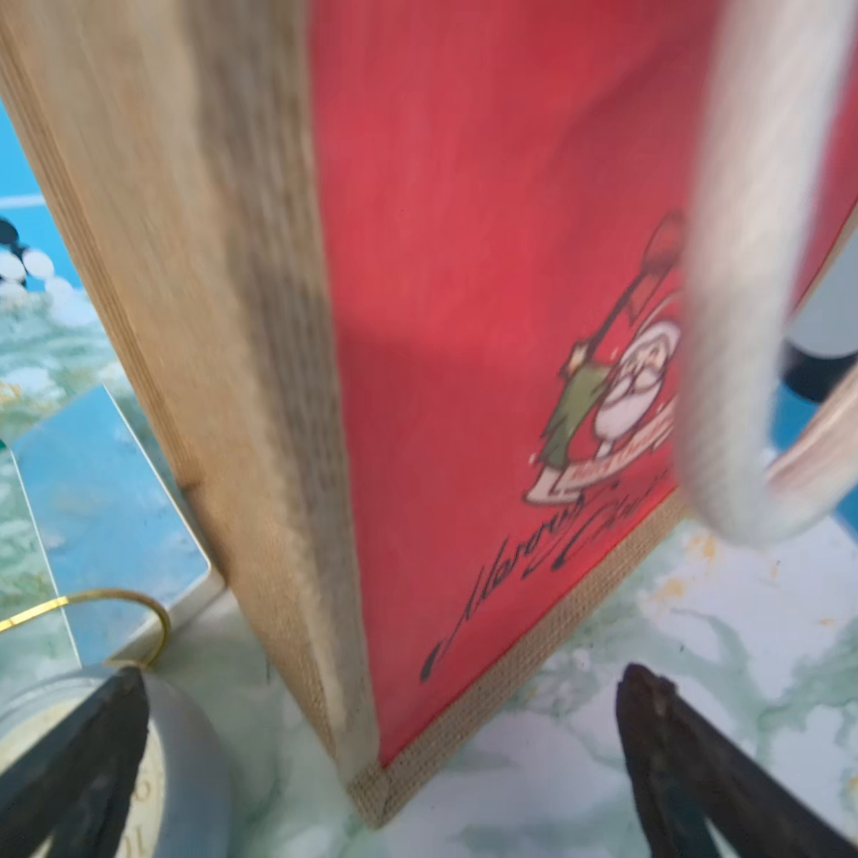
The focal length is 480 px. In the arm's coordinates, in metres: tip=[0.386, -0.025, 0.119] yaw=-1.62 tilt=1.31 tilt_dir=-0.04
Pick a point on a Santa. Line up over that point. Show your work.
Santa: pixel (628, 390)
Where the gripper would land: (372, 828)
Offset right in the picture: about 0.074 m
Offset up in the picture: about 0.070 m
Picture right, in the arm's axes = (cos(yaw), sin(yaw)) = (cos(-1.62), sin(-1.62)) = (-0.049, -0.999)
Picture up, in the arm's axes = (-sin(yaw), cos(yaw)) = (0.999, -0.049)
Move = offset right * picture right + offset up * picture up = 0.074 * (-0.049, -0.999) + 0.070 * (0.999, -0.049) = (0.066, -0.077) m
New position = tip + move = (0.386, -0.025) + (0.066, -0.077) = (0.452, -0.102) m
Length of the move = sqrt(0.066^2 + (-0.077)^2) = 0.101 m
Lined up already (within 0.02 m)? 0.101 >= 0.02, so no
